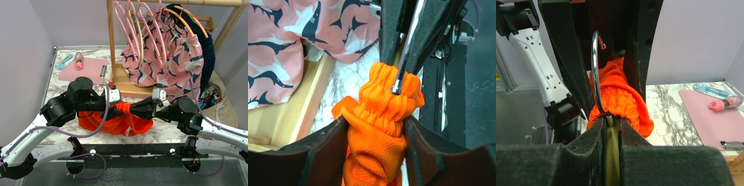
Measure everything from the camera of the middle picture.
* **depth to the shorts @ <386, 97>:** 11.1 centimetres.
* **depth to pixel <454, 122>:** 43.1 centimetres.
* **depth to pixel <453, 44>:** 50.0 centimetres.
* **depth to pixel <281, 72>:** 48.6 centimetres.
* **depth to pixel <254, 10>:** 40.0 centimetres.
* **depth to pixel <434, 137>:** 8.6 centimetres.
